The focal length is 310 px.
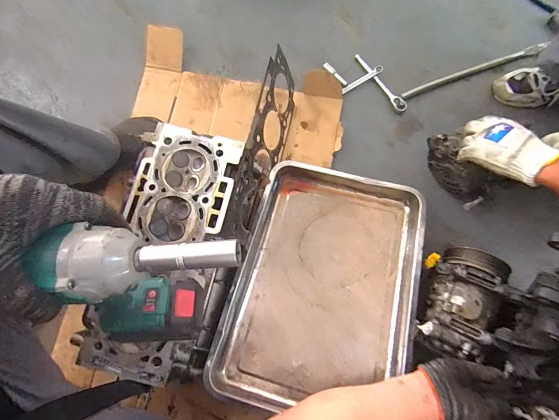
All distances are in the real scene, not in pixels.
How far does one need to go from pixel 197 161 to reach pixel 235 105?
0.289 meters

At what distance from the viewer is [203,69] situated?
82.4 centimetres

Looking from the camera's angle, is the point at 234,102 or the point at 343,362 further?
the point at 234,102

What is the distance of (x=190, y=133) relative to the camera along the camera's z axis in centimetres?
58.6

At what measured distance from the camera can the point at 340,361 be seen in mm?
586

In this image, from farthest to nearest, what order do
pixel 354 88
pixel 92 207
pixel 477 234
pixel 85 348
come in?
pixel 354 88
pixel 477 234
pixel 85 348
pixel 92 207

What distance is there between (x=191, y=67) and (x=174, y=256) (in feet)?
2.416

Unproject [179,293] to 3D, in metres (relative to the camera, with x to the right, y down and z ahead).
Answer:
(-0.127, 0.107, 0.393)

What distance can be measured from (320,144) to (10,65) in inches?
35.20

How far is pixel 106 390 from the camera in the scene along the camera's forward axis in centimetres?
42.7

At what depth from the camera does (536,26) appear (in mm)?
842

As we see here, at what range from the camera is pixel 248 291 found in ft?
2.097

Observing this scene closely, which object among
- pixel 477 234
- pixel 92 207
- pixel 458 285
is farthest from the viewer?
pixel 477 234

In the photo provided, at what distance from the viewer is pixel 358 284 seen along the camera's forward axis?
646 millimetres

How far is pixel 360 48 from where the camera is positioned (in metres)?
0.838

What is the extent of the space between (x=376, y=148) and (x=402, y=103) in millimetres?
127

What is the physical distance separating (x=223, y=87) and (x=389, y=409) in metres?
0.765

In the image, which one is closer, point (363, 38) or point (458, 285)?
point (458, 285)

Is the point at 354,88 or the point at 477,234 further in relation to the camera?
the point at 354,88

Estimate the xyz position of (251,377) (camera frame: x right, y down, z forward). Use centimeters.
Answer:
(-5.3, 31.5, 57.8)

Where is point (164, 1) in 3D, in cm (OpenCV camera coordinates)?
(-32.8, -59.4, 87.6)

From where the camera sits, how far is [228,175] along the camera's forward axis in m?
0.576

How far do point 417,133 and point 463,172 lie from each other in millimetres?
174
